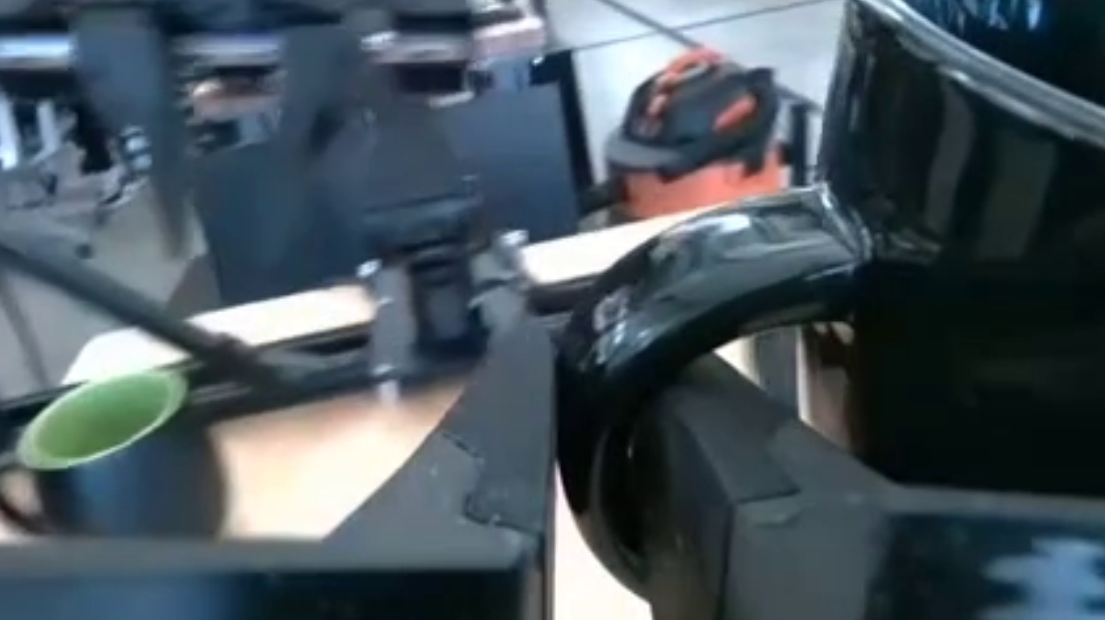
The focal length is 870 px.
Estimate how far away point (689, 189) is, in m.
2.080
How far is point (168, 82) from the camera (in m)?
0.292
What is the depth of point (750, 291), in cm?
8.8
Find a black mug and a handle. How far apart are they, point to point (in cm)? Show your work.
Black mug: pixel (116, 459), depth ≈ 44.6 cm
Handle: pixel (752, 270), depth ≈ 8.9 cm
Difference in the image plane ≈ 24.8 cm
Depth difference = 44.6 − 8.9 = 35.7 cm
Distance = √(difference in the image plane² + depth difference²) = √(24.8² + 35.7²) = 43.5 cm
